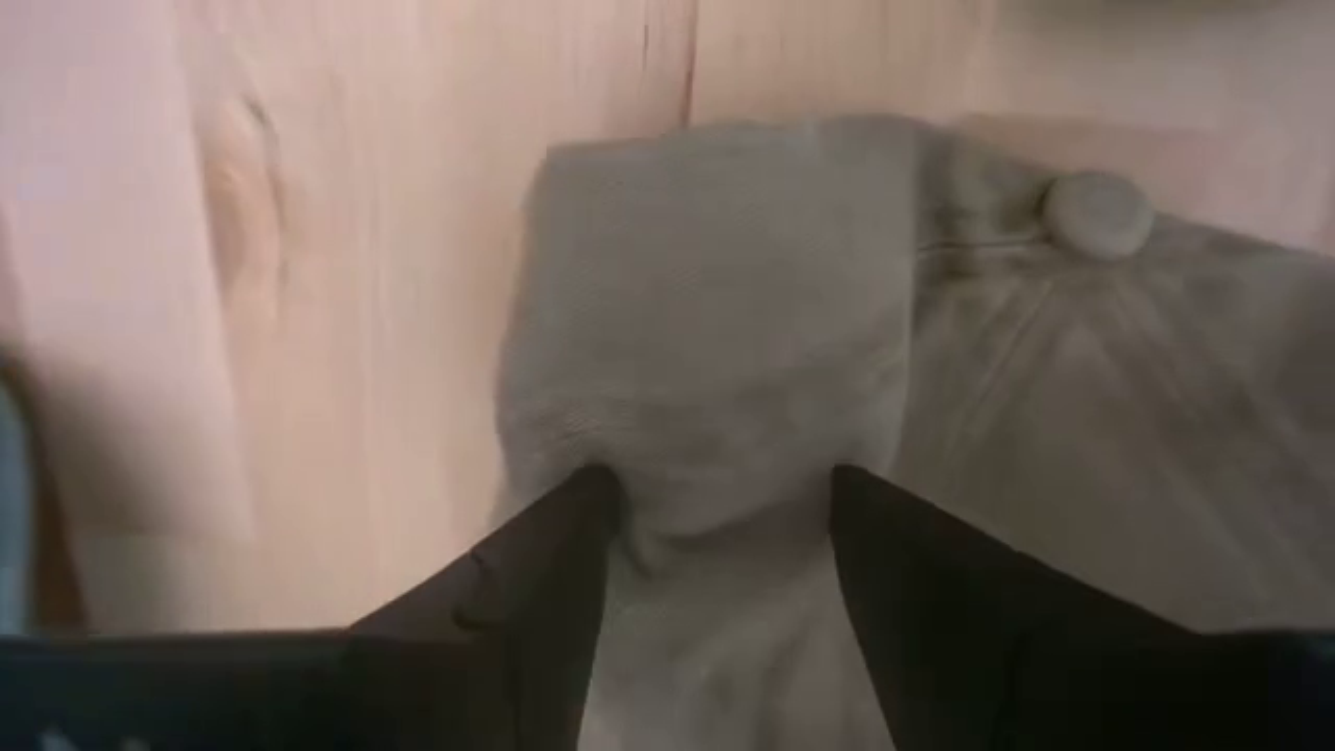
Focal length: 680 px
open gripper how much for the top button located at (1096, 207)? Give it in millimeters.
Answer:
18 mm
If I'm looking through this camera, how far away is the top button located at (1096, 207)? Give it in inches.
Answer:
4.5 in
